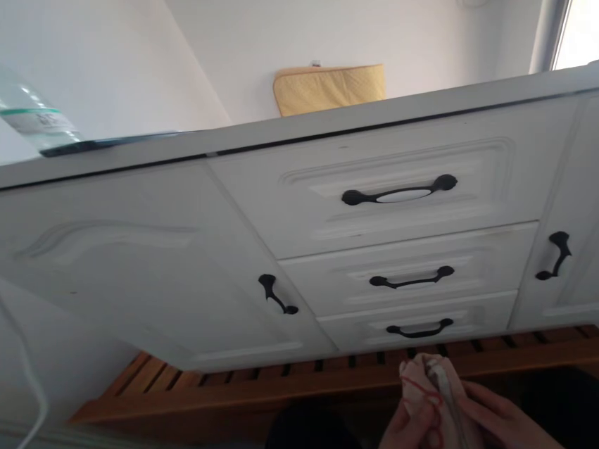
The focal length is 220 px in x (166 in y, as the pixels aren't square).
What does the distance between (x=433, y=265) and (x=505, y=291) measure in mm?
196

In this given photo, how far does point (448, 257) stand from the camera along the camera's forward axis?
0.301 meters

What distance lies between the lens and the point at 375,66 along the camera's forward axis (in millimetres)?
1529

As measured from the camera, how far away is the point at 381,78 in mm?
1602

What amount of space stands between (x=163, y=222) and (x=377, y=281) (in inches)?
12.75

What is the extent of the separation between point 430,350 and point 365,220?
22.58 inches

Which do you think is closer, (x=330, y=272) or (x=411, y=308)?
(x=330, y=272)

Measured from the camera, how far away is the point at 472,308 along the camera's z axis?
0.385 m

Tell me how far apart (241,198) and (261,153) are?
80mm

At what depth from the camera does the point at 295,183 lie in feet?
0.868

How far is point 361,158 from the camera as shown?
223 millimetres

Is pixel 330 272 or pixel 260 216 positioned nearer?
pixel 260 216

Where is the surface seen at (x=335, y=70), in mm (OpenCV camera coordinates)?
(273, -1607, 1609)

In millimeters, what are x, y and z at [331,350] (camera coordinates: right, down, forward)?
(82, 409, 559)

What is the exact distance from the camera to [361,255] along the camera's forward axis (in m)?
0.328

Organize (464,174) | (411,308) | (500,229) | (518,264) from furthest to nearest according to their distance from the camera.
(411,308) > (518,264) > (500,229) > (464,174)

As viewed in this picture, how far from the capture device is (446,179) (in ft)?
0.694

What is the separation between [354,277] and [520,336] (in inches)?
21.90

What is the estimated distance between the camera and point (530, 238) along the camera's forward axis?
0.831ft

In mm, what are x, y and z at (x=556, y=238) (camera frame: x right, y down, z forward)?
(381, 32, 240)

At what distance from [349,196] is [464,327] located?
511 mm

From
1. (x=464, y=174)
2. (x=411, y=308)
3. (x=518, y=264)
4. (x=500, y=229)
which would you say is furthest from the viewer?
(x=411, y=308)
